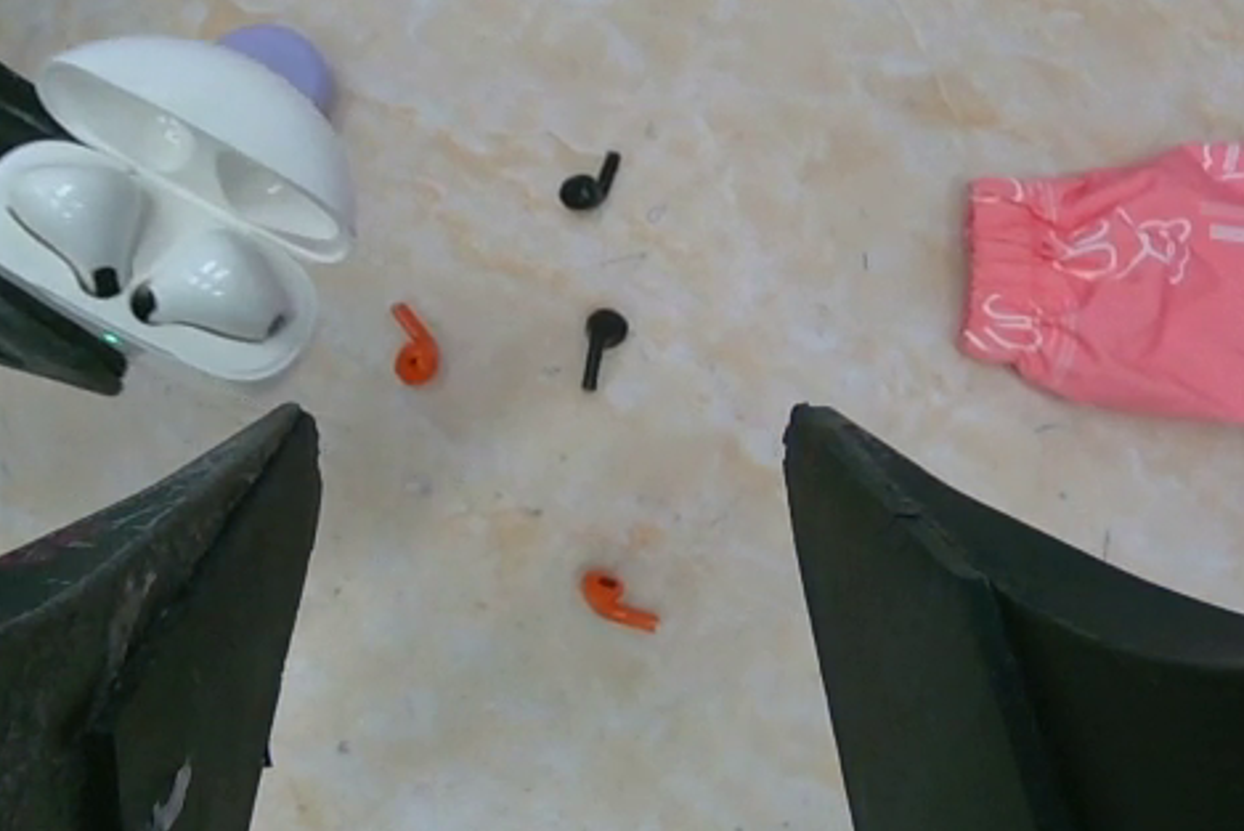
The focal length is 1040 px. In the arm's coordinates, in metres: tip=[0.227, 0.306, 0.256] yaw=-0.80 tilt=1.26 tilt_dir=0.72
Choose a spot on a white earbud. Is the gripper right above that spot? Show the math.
White earbud: at (83, 208)
Where the gripper would land: (455, 591)
Offset right in the picture ~ -0.066 m
Offset up in the picture ~ 0.022 m
Picture right, in the arm's axes = (cos(yaw), sin(yaw)) = (cos(-0.80), sin(-0.80)) = (0.697, -0.717)
Picture up, in the arm's axes = (-sin(yaw), cos(yaw)) = (0.717, 0.697)
Move = offset right * picture right + offset up * picture up = -0.066 * (0.697, -0.717) + 0.022 * (0.717, 0.697) = (-0.030, 0.063) m
Goal = tip + move = (0.227, 0.306) + (-0.030, 0.063) = (0.197, 0.369) m
Distance to move = sqrt((-0.030)**2 + 0.063**2) = 0.070 m
Lined up (within 0.02 m)? 0.070 >= 0.02, so no
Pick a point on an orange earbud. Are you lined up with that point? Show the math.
Orange earbud: at (417, 359)
Where the gripper would land: (455, 591)
Offset right in the picture ~ -0.019 m
Offset up in the picture ~ 0.082 m
Picture right, in the arm's axes = (cos(yaw), sin(yaw)) = (cos(-0.80), sin(-0.80)) = (0.697, -0.717)
Picture up, in the arm's axes = (-sin(yaw), cos(yaw)) = (0.717, 0.697)
Move = offset right * picture right + offset up * picture up = -0.019 * (0.697, -0.717) + 0.082 * (0.717, 0.697) = (0.046, 0.071) m
Goal = tip + move = (0.227, 0.306) + (0.046, 0.071) = (0.273, 0.377) m
Distance to move = sqrt(0.046**2 + 0.071**2) = 0.085 m
Lined up (within 0.02 m)? 0.085 >= 0.02, so no
